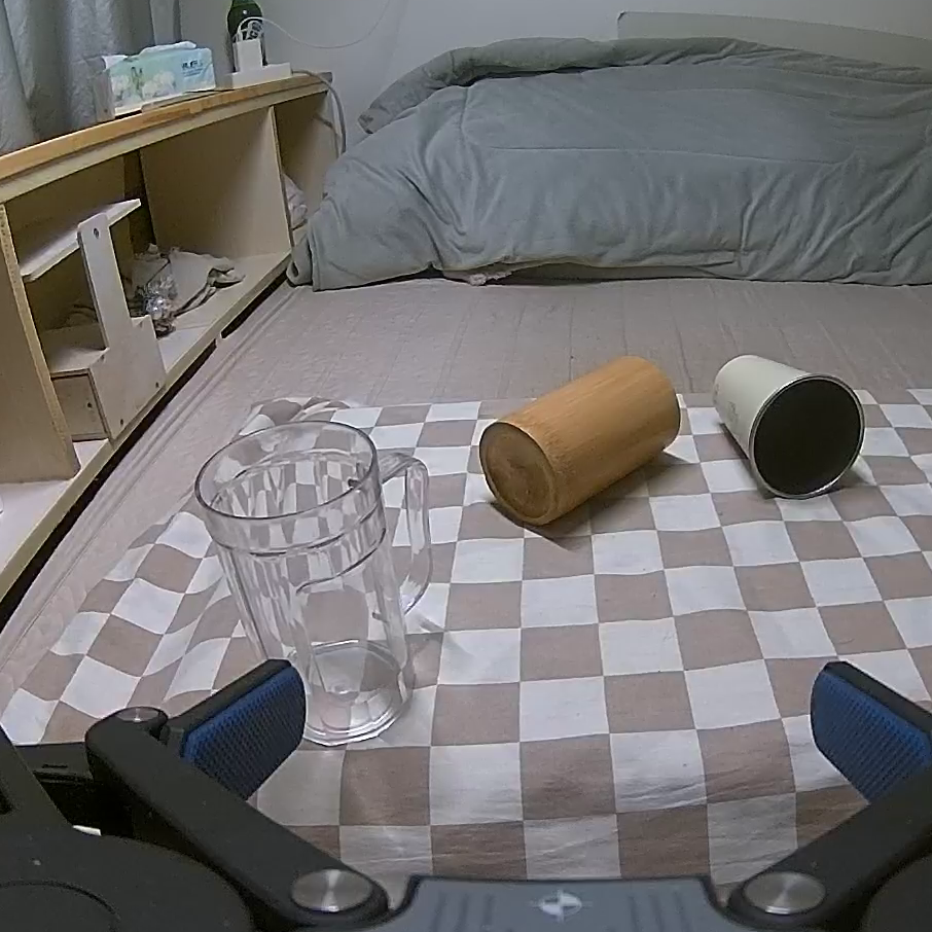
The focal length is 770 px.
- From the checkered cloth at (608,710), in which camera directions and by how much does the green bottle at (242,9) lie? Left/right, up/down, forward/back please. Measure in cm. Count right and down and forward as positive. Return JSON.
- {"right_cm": -62, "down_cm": -101, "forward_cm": 82}
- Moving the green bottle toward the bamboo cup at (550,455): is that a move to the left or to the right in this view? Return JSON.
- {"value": "right"}
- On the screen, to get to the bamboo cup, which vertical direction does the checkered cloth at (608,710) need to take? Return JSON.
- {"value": "up"}
